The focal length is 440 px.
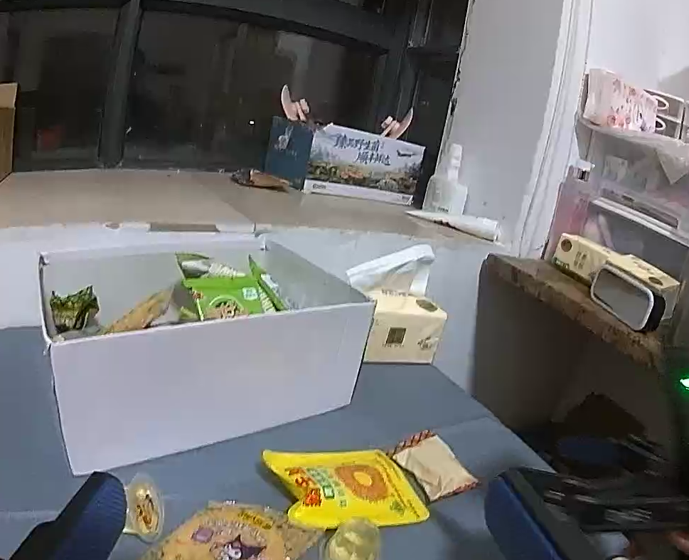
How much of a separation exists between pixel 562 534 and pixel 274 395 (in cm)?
31.5

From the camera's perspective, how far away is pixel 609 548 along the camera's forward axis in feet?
0.960

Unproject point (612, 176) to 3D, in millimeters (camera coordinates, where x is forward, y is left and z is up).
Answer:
(852, -613, 258)

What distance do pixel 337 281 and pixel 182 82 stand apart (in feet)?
2.561

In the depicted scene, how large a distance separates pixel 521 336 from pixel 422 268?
0.567 m

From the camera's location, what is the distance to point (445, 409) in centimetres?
47.3

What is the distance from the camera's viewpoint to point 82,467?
0.860ft

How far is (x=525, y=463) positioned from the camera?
405 mm

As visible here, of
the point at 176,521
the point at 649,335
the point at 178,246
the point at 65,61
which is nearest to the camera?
the point at 176,521

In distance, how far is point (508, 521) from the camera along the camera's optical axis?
0.293 feet

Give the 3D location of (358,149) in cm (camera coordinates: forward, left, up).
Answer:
(94.2, -3.4, 28.9)

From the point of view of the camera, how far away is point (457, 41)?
1016 millimetres

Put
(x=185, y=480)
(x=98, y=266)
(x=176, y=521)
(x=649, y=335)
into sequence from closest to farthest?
1. (x=176, y=521)
2. (x=185, y=480)
3. (x=98, y=266)
4. (x=649, y=335)

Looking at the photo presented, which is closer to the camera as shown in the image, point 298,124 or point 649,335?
point 649,335

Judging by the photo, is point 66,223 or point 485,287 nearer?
point 66,223

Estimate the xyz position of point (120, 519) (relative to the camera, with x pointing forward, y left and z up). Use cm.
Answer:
(8.6, 5.5, -5.8)

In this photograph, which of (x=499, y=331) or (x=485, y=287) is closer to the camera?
(x=485, y=287)

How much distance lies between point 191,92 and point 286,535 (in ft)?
3.285

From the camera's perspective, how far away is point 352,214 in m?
0.787

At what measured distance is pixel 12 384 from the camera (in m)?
0.335

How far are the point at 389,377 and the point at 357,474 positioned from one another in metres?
0.203

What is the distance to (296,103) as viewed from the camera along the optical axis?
1016mm

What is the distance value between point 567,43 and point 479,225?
45.7 centimetres
